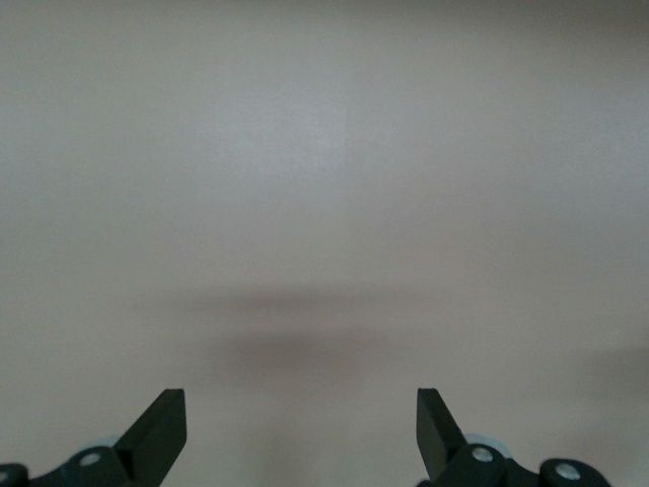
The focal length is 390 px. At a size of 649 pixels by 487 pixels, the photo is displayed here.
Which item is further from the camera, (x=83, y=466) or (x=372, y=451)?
(x=372, y=451)

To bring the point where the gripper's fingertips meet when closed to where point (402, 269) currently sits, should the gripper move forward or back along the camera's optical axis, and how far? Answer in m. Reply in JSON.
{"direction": "forward", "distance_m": 0.420}

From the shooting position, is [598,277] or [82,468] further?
[598,277]

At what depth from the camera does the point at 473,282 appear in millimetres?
595

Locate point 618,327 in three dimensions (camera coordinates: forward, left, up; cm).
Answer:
(62.1, -46.3, -12.7)

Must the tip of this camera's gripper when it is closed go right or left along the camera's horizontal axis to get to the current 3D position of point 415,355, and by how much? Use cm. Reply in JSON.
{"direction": "right", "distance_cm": 14.6}

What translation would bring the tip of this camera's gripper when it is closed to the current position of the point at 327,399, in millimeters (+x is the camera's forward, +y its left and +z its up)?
(448, -9, -174)

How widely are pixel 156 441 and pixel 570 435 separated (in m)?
0.732

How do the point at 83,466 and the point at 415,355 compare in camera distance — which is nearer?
the point at 83,466

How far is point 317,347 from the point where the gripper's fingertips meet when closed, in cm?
44.2

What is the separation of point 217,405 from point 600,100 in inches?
28.55

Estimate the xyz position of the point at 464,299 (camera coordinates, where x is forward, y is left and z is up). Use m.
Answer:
(0.598, -0.209, -0.079)

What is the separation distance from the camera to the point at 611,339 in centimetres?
62.4

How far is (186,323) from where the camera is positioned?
579mm

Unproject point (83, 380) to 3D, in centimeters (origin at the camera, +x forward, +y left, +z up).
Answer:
(58.4, 36.6, -19.9)

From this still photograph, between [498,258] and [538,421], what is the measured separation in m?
0.284

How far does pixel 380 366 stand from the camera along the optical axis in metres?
0.608

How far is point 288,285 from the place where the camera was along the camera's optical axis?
1.899 feet

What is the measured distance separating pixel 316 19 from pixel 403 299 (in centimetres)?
41.3

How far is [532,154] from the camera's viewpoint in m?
0.568

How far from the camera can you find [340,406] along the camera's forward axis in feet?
2.018

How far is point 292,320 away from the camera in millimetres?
589

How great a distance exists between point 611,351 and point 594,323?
2.33 inches

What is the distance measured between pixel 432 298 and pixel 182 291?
1.220ft

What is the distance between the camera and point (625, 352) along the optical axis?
2.063ft
